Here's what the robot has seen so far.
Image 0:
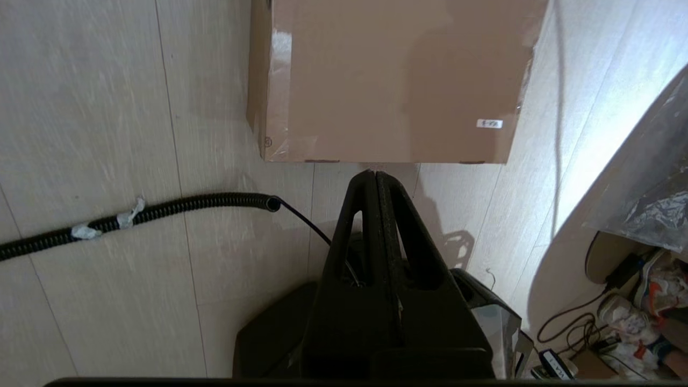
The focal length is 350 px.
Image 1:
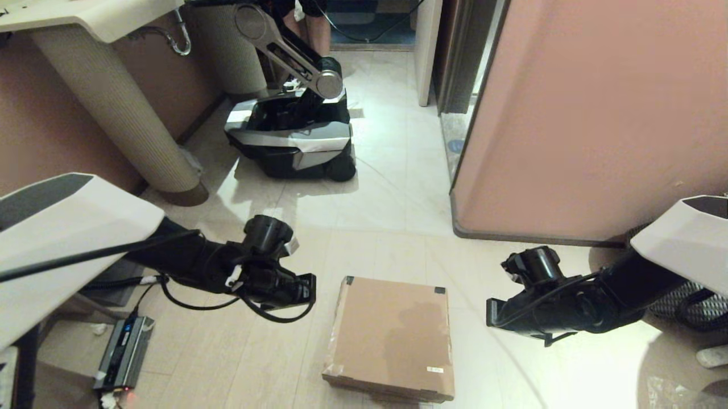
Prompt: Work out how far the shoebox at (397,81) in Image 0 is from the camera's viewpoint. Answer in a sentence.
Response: The shoebox at (397,81) in Image 0 sits 397mm from the camera.

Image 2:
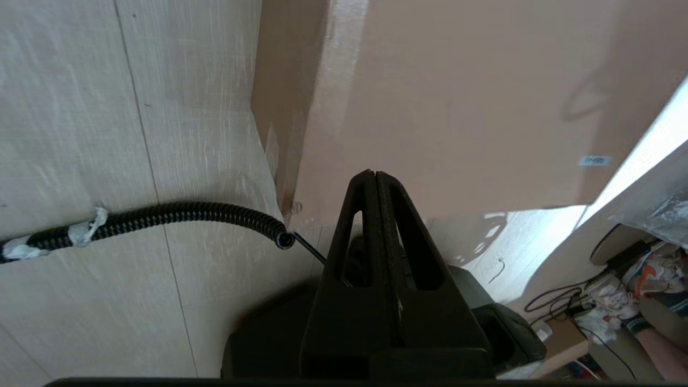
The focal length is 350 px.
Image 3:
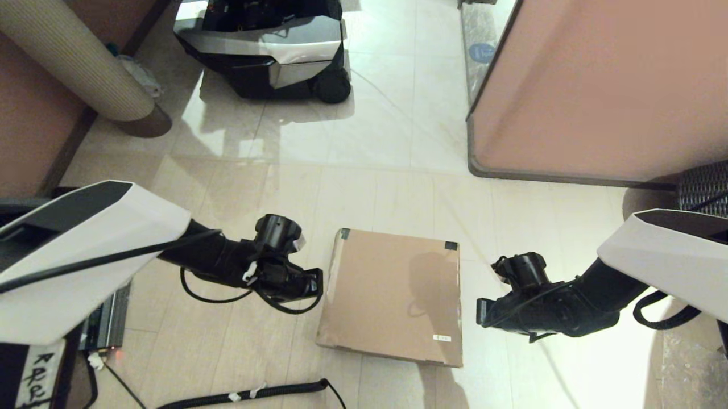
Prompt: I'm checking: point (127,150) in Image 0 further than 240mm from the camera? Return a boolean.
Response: True

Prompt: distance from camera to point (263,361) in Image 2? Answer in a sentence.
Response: Point (263,361) in Image 2 sits 479mm from the camera.

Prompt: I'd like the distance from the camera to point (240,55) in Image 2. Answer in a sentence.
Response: From where the picture was taken, point (240,55) in Image 2 is about 311mm away.

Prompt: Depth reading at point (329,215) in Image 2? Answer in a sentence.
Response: Along the camera's viewing axis, point (329,215) in Image 2 is 246mm out.

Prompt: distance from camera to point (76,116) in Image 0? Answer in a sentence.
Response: Point (76,116) in Image 0 has a depth from the camera of 435mm.

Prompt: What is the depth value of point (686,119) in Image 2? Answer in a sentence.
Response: The photo places point (686,119) in Image 2 at a depth of 603mm.

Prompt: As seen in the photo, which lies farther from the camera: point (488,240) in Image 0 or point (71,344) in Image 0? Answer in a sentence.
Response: Of point (488,240) in Image 0 and point (71,344) in Image 0, the one farther from the camera is point (488,240) in Image 0.

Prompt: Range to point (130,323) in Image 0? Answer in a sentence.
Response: The estimated depth of point (130,323) in Image 0 from the camera is 591mm.

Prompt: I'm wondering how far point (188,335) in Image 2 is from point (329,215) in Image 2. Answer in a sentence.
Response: The Euclidean distance from point (329,215) in Image 2 to point (188,335) in Image 2 measures 471mm.

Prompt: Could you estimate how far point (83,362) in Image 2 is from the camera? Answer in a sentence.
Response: Seen from the camera, point (83,362) in Image 2 lies at a depth of 541mm.

